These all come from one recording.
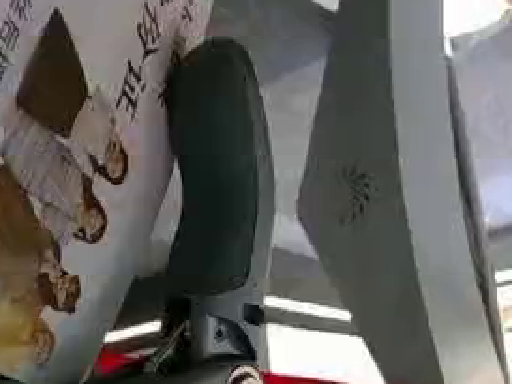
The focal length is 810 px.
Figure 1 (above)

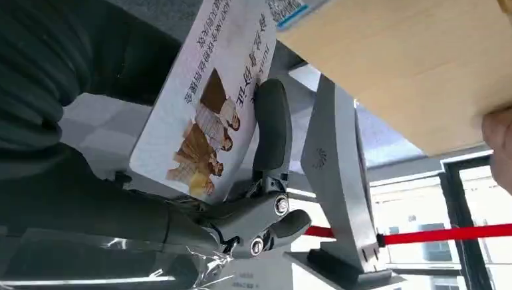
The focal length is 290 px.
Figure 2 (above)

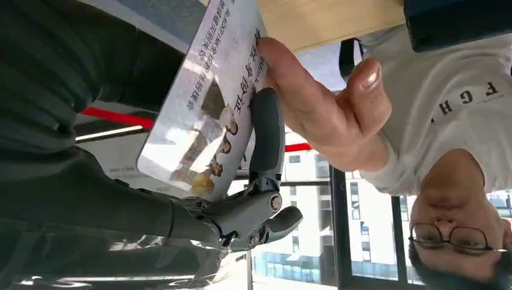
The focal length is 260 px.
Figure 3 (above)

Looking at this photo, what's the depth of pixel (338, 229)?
304 cm
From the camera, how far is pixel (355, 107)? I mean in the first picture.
129 cm
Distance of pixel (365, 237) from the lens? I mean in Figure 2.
115 cm
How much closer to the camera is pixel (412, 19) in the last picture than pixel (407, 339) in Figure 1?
78 cm
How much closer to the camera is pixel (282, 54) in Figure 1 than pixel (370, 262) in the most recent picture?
108 cm
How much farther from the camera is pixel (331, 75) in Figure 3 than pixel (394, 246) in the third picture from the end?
146 cm
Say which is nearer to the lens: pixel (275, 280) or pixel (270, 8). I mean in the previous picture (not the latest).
pixel (270, 8)
